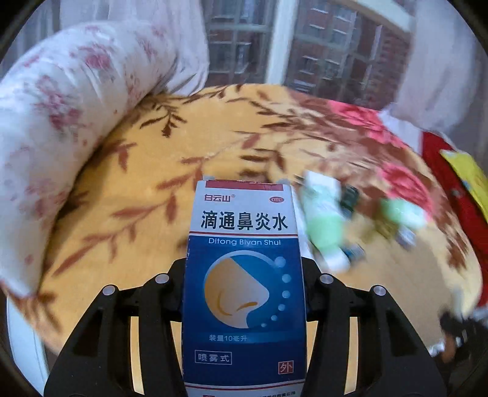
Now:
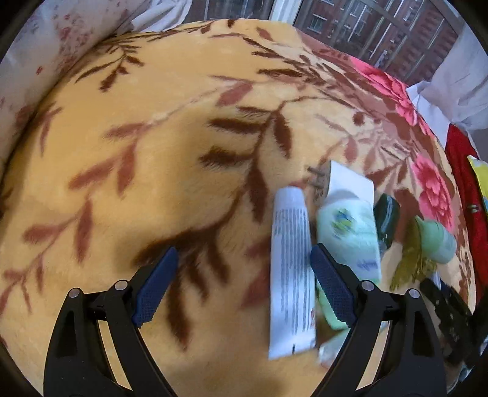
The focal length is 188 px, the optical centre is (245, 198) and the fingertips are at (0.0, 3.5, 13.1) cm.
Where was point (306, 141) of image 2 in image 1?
[294, 164]
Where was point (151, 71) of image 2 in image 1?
[193, 127]
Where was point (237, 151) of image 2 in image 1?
[257, 170]
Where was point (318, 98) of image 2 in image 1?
[302, 138]
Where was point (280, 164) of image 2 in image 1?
[280, 176]
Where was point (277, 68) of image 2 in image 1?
[274, 122]
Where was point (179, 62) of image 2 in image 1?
[211, 121]
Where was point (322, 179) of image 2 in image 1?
[304, 181]
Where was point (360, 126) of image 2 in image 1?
[333, 152]
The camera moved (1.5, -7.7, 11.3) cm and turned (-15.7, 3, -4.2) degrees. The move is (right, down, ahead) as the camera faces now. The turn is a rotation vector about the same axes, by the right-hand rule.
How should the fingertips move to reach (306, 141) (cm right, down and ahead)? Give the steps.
Match in image 1: (294, 164)
Lens distortion: small
Without the rotation = (294, 164) rotated by (15.7, -3, 4.2) degrees = (292, 111)
Disparity in y = 111 - 141 = -30 px
Pixels from centre = 111 - 198 = -87 px
Depth = (focal length * move down - pixels from centre * move ahead) / disparity = (188 * (-7.7) - (-87) * 11.3) / (-30) = (-1447.6 - (-983.1)) / (-30) = -464.5 / (-30) = 15.5 cm
Right of the camera ≈ 5.5 cm
Down from the camera ≈ -5.1 cm
Offset = (right, down, depth) - fingertips = (5.5, -5.1, 15.5) - (0.0, 3.5, 13.1) = (5.5, -8.6, 2.4) cm
If I closed now, would that point be between the fingertips? no
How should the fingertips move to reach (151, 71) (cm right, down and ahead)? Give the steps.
Match in image 1: (193, 127)
Lens distortion: too large to triangulate
Depth ≈ 17.5 cm
Right of the camera ≈ -11.9 cm
Down from the camera ≈ -16.0 cm
Offset = (right, down, depth) - fingertips = (-11.9, -16.0, 17.5) - (0.0, 3.5, 13.1) = (-11.9, -19.5, 4.4) cm
If I closed now, would that point be between the fingertips? no
